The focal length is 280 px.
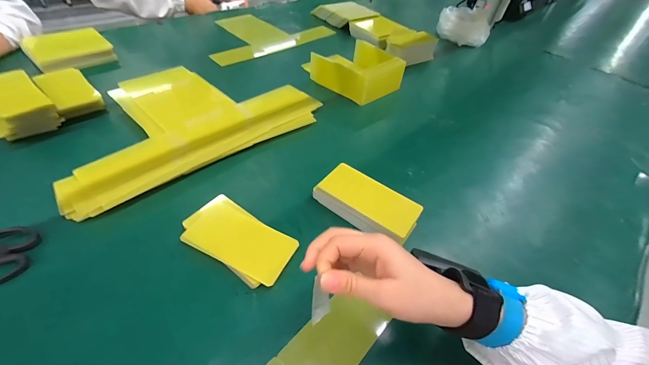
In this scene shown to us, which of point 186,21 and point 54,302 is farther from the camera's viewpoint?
point 186,21

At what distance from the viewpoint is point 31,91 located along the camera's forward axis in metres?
0.469

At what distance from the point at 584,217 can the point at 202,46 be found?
4.103 ft

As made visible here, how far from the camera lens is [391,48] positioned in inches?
31.75

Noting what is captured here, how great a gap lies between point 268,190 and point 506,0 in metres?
1.110

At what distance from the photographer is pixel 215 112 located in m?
0.532

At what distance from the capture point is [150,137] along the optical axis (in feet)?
1.564

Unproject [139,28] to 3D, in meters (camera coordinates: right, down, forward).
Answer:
(-0.604, -0.504, 0.930)

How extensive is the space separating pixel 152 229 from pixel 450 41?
100.5cm

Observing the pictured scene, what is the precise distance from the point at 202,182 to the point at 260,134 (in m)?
0.134

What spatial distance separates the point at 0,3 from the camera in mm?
643

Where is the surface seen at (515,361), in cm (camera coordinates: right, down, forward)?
(15.7, 14.7, 23.4)

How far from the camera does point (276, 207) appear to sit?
435mm

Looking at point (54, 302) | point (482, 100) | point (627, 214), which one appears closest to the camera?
point (54, 302)

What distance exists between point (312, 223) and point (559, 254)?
1.195ft

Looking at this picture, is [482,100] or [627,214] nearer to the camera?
[627,214]

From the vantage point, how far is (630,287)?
371mm

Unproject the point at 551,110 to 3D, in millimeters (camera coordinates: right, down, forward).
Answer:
(602, -192, 753)

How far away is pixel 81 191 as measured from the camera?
0.381 meters

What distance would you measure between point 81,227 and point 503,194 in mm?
639

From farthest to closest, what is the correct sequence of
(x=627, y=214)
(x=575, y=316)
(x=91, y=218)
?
(x=627, y=214) → (x=91, y=218) → (x=575, y=316)

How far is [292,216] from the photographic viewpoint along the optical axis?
425 millimetres

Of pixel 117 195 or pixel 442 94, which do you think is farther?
pixel 442 94
